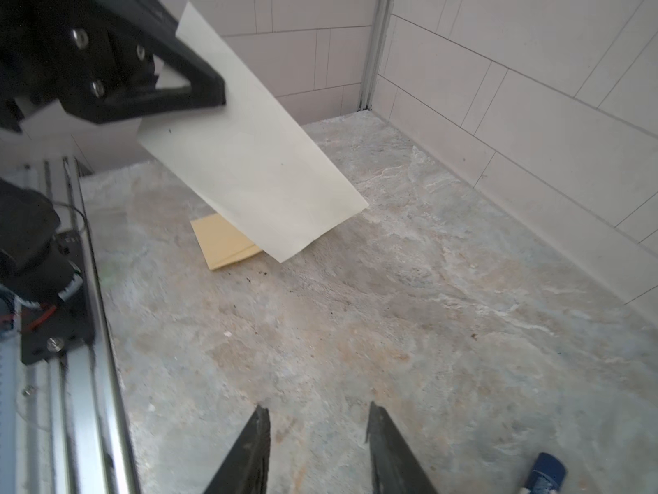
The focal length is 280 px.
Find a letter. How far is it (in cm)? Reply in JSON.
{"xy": [253, 163], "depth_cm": 17.6}
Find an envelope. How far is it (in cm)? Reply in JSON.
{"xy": [222, 242], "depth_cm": 46.2}
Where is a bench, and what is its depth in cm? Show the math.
Position in the image: (408, 299)
Edge pixels: (104, 304), (624, 304)
Span in the image = 624 - 104 = 520 px
Physical span ≈ 81.3 cm
Depth = focal length * physical span / span in the image = 280 * 81.3 / 520 = 43.8 cm
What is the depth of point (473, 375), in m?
0.370
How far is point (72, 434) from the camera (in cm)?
29.7
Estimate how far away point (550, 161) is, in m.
0.508
